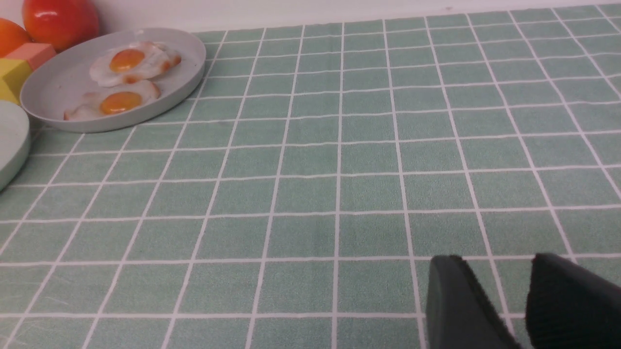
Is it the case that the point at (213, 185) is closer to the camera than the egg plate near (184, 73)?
Yes
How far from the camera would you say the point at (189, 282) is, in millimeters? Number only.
284
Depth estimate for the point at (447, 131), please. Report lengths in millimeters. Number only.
371
